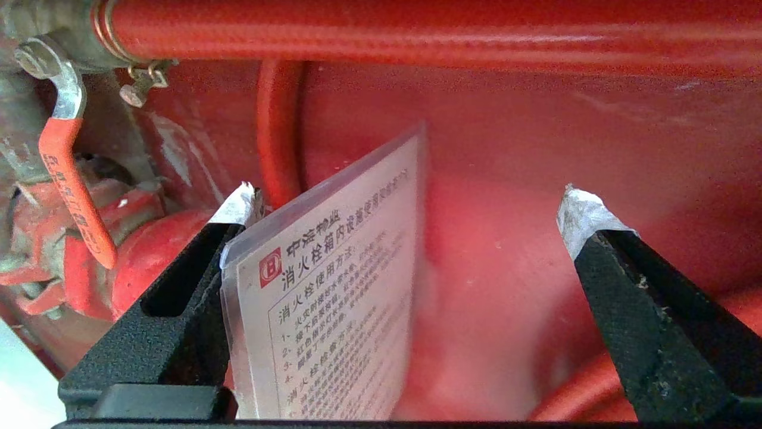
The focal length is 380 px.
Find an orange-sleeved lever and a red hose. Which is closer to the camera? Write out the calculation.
Orange-sleeved lever: pixel (62, 128), depth ≈ 15.6 cm
Red hose: pixel (278, 73), depth ≈ 19.9 cm
Depths: 15.6 < 19.9
Closer to the camera: orange-sleeved lever
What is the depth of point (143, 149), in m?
0.340
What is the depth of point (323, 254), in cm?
12.2
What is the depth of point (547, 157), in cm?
17.7
